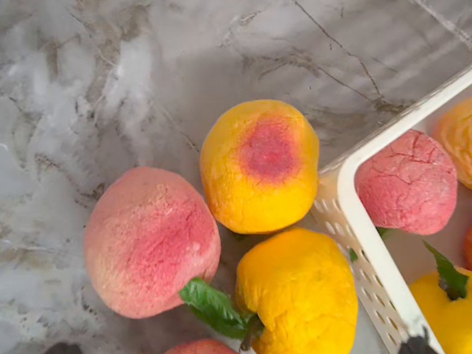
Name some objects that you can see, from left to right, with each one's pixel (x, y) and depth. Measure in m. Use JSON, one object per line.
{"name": "pink peach", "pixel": [150, 233], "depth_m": 0.185}
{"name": "yellow orange fruit", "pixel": [259, 161], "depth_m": 0.207}
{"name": "pink peach", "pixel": [410, 185], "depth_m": 0.232}

